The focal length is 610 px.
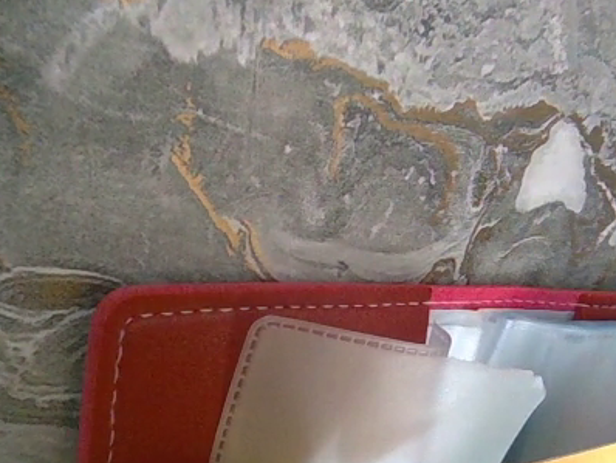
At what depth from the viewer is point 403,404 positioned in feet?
0.327

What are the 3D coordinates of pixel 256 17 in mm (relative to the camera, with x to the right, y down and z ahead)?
(-7, -27, 80)

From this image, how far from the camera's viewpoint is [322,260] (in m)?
0.095

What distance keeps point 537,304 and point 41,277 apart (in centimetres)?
9.4

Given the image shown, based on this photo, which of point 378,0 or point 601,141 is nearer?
point 378,0

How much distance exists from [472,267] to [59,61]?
0.080 meters

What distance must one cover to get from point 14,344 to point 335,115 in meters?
0.054

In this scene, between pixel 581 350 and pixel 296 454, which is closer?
pixel 296 454

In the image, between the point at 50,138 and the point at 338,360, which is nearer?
the point at 50,138

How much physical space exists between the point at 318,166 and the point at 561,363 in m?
0.073

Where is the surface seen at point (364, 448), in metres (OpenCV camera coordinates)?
(0.009, 0.035, 0.097)

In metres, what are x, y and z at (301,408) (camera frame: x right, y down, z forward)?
(-0.001, 0.027, 0.090)

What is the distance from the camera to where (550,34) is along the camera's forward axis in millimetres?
111

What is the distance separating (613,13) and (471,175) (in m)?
0.043

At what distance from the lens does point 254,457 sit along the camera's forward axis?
0.291 feet

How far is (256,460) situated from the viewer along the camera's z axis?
0.089 m

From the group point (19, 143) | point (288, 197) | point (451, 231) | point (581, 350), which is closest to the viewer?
point (19, 143)

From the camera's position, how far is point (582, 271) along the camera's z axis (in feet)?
0.446

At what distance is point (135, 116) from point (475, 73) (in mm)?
58

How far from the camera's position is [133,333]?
7.6 cm

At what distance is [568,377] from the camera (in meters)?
0.130

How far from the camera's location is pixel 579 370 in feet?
0.432

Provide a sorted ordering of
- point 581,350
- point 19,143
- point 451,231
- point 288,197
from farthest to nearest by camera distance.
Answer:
1. point 581,350
2. point 451,231
3. point 288,197
4. point 19,143
